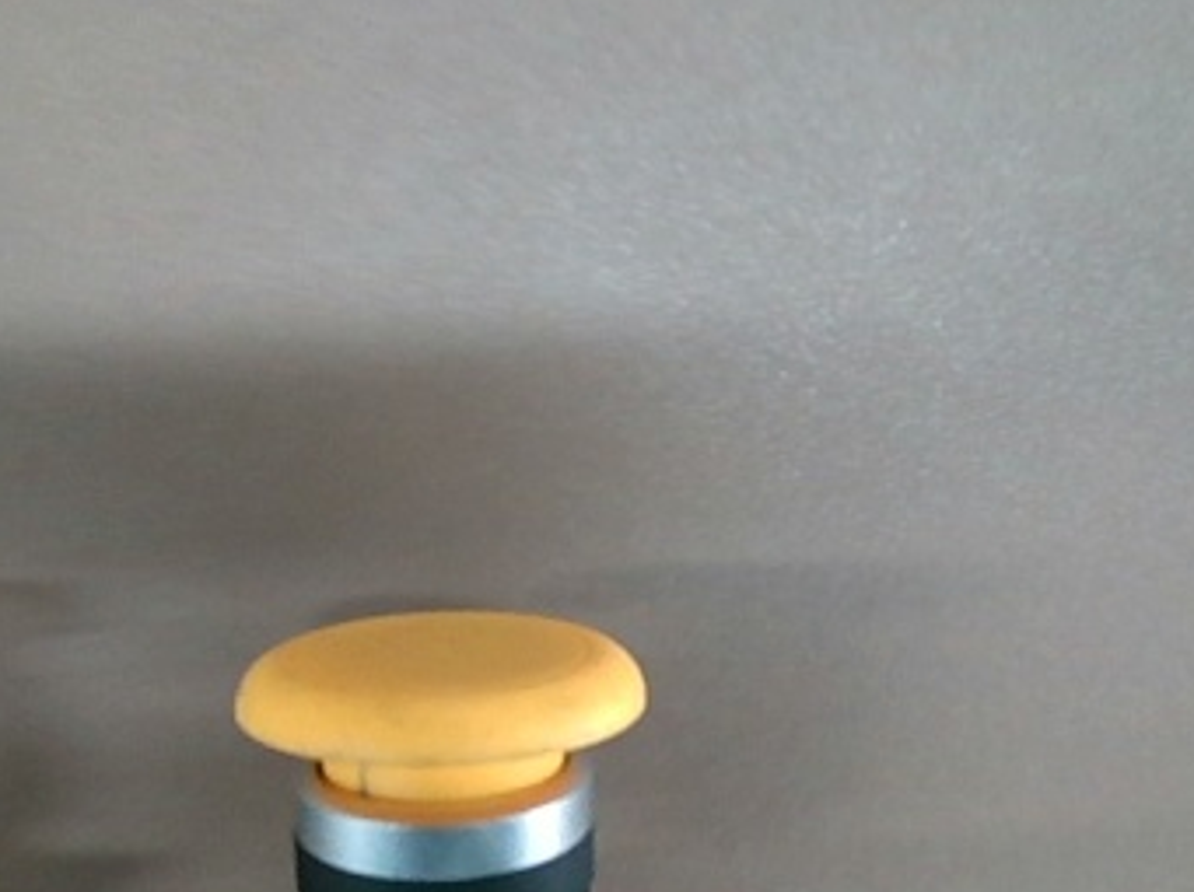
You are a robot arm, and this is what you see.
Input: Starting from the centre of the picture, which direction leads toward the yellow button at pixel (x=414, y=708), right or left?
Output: left
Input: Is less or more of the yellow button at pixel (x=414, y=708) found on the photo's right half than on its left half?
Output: less
